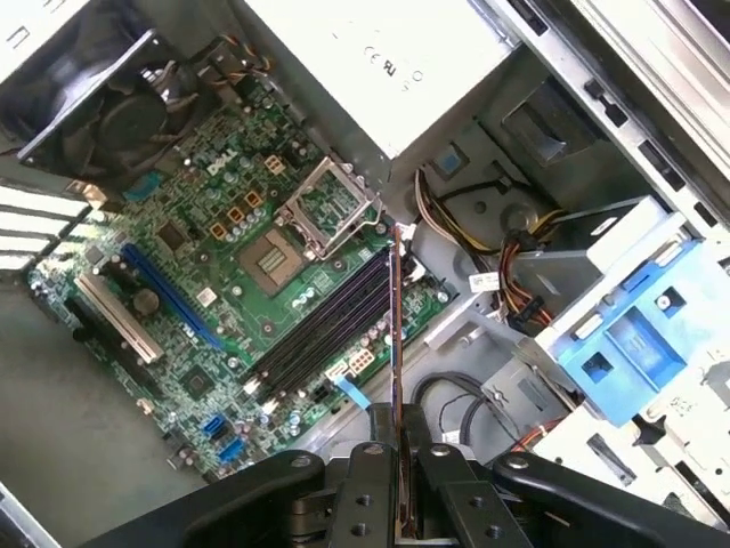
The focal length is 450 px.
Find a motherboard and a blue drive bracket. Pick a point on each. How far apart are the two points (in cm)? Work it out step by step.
Motherboard: pixel (229, 293), depth: about 35.6 cm
Blue drive bracket: pixel (670, 308), depth: about 20.2 cm
Difference across the image: about 24.5 cm
Depth difference = 35.6 - 20.2 = 15.4 cm
Straight-line distance = sqrt(difference across the image^2 + depth difference^2) = sqrt(24.5^2 + 15.4^2) = 28.9 cm
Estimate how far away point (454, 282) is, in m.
0.362
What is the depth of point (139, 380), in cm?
35.5
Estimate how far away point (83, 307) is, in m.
0.354
